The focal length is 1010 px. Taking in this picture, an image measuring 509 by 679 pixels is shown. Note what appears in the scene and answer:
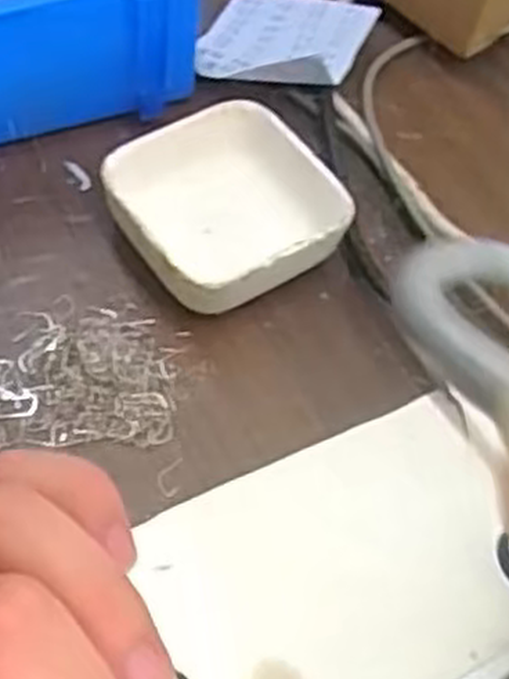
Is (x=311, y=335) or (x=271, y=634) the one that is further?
(x=311, y=335)

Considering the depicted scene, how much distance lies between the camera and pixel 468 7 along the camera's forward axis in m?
0.473

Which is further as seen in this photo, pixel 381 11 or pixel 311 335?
pixel 381 11

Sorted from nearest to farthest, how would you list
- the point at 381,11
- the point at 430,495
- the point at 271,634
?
the point at 271,634 → the point at 430,495 → the point at 381,11

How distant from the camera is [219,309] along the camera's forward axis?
0.399m

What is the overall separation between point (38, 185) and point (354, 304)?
148 millimetres

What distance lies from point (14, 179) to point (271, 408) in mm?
159

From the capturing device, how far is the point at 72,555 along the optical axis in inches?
7.49

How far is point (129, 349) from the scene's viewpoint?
384mm

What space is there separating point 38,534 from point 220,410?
7.84 inches

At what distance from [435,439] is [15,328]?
168 millimetres

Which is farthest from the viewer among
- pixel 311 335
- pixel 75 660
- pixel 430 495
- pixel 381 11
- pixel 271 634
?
pixel 381 11

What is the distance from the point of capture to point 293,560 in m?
0.347

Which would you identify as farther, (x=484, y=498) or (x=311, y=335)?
(x=311, y=335)

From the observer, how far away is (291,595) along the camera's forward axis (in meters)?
0.338

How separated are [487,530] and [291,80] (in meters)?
0.228

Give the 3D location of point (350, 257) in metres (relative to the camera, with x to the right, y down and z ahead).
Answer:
(0.041, -0.035, 0.433)

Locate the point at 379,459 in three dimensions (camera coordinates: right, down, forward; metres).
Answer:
(0.046, 0.044, 0.376)

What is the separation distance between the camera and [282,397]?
0.389 m

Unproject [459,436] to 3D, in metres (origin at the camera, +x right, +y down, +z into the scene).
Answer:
(0.078, 0.037, 0.387)

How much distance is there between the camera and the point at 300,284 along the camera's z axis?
423 mm

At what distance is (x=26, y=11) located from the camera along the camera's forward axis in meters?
0.387

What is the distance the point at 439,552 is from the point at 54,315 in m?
0.173
